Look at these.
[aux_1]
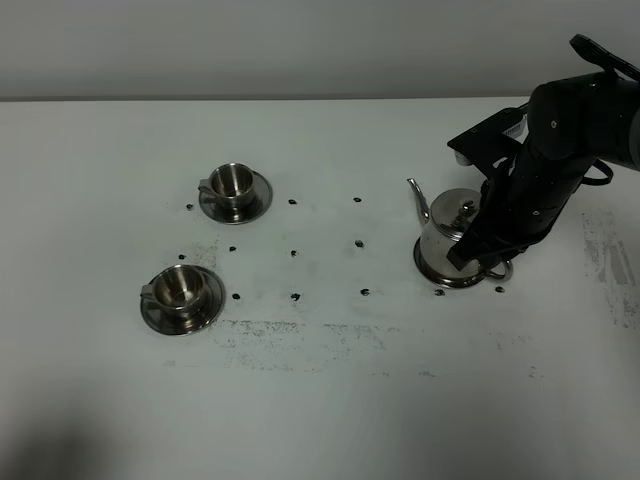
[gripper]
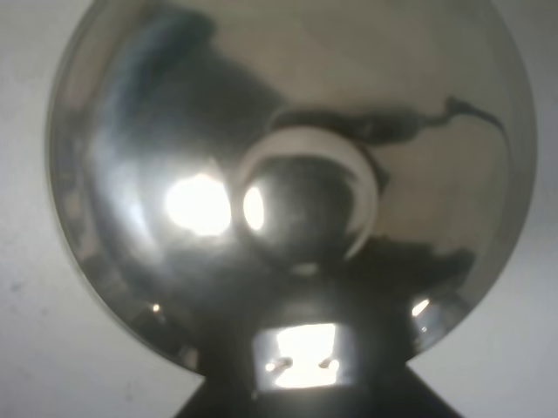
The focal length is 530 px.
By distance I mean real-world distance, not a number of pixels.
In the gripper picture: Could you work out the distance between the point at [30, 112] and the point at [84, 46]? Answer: 0.028m.
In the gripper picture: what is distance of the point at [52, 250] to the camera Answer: 0.181m.
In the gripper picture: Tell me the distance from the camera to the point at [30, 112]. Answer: 0.168m.
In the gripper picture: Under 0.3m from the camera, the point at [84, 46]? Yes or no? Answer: Yes.
